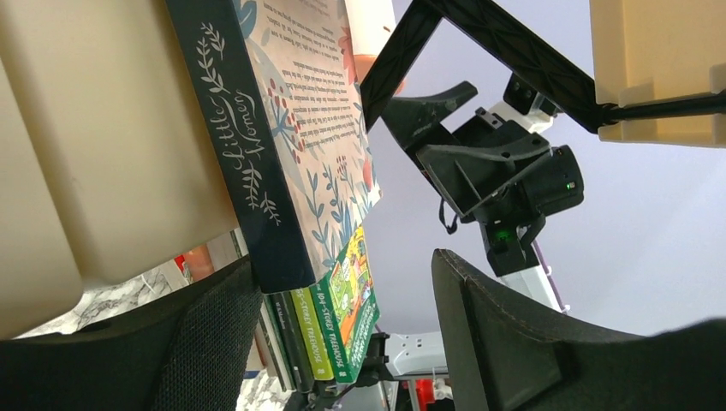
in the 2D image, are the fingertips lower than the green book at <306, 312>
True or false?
False
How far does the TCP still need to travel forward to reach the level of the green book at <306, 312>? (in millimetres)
91 millimetres
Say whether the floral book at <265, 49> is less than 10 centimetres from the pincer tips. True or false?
True
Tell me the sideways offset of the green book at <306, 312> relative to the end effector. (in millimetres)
Left by 57 millimetres
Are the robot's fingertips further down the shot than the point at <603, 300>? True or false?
False
